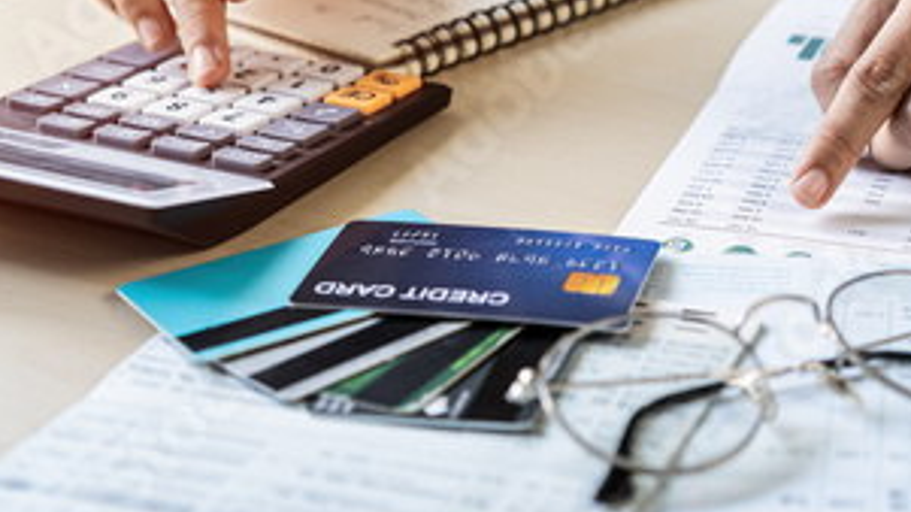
the blue credit card @ (479, 274) measured length: 8.2 centimeters
the eyeglasses @ (730, 392) distance from the blue credit card @ (479, 274): 7.4 centimeters
the eyeglasses depth (from camera): 50.9 centimeters
